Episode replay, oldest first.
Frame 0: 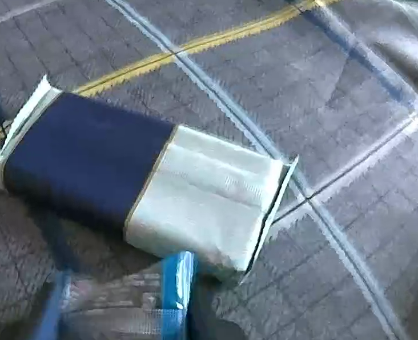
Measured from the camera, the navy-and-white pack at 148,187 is 129 mm away.
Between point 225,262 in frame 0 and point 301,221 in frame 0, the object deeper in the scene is point 301,221 in frame 0.
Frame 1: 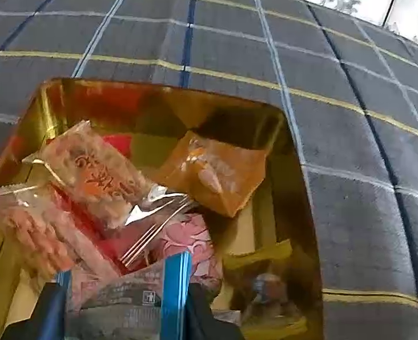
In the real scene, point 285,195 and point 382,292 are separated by 105 mm, point to point.
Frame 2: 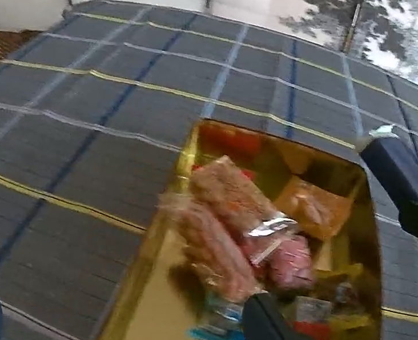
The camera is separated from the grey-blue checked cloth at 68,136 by 355 mm.
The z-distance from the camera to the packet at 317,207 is 301 mm.
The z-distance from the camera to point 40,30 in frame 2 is 1248 mm.
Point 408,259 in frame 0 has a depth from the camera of 144 mm.
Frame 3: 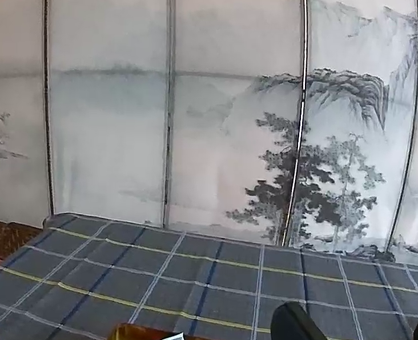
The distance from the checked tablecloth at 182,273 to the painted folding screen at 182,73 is 804 mm.
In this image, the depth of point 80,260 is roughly 709 mm.
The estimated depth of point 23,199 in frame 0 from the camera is 136 mm.
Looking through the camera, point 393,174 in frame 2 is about 205 mm away.
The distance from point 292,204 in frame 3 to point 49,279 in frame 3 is 943 mm.
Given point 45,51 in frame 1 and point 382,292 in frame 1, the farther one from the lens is point 45,51 in frame 1.
